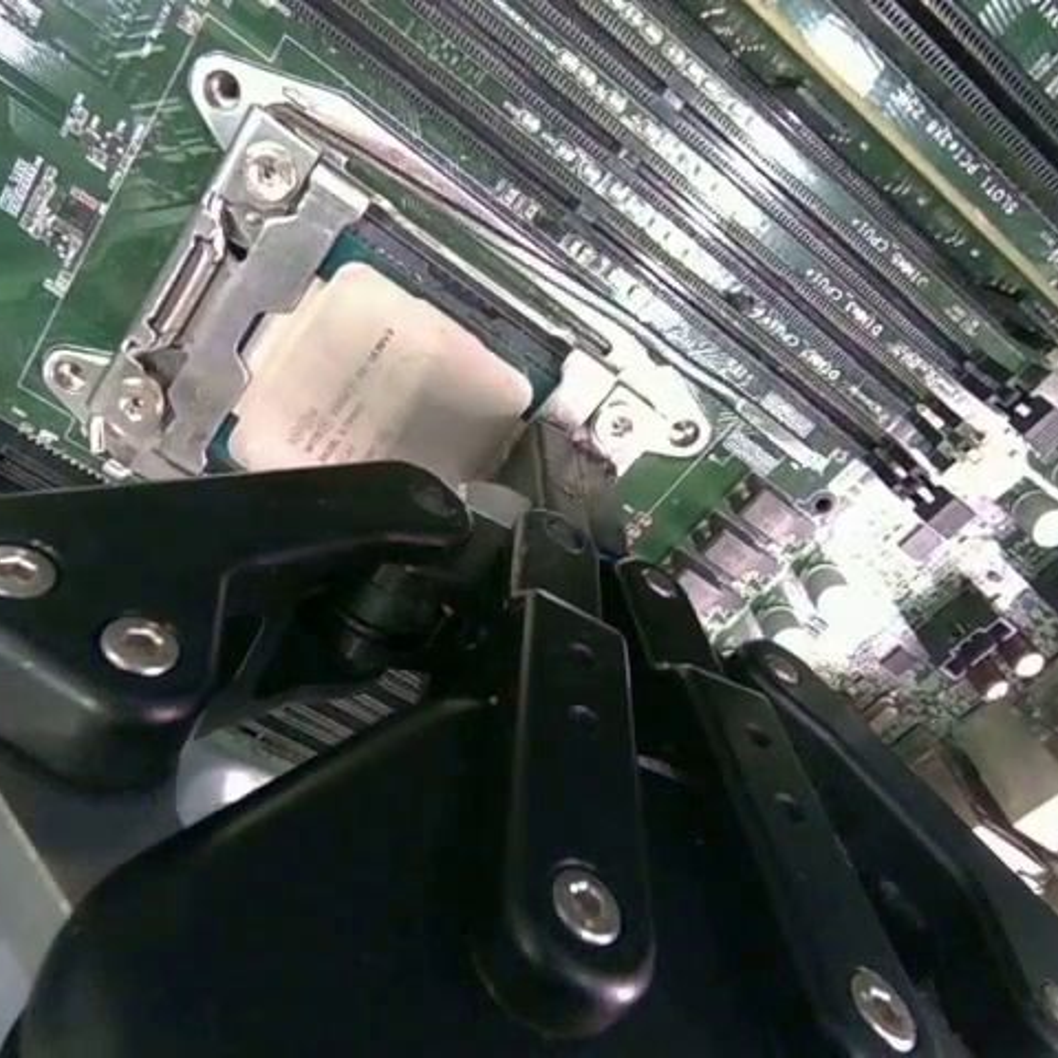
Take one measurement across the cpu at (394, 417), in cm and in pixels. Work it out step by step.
Physical size ≈ 4.4 cm
Edge pixels: (268, 346), (492, 473)
Size in the image = √((492 - 268)² + (473 - 346)²) = 257 px
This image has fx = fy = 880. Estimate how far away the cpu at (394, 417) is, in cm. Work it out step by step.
Distance from the camera = focal length · physical size / size in the image = 880 · 4.4 / 257 = 15.1 cm
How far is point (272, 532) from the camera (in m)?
0.095
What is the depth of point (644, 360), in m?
0.152
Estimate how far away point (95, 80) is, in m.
0.132
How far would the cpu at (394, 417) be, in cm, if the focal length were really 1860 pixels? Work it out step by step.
Distance from the camera = focal length · physical size / size in the image = 1860 · 4.4 / 257 = 31.8 cm
